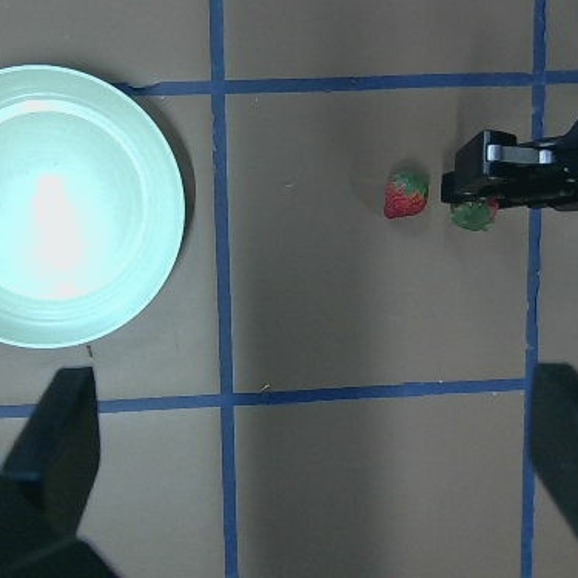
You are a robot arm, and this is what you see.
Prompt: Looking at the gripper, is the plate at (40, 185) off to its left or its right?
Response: With respect to the fingers, the plate at (40, 185) is located on the left.

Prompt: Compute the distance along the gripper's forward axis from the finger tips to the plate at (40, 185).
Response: Depth-wise, along the approach, the plate at (40, 185) lies in front of the fingers by 13.9 in.

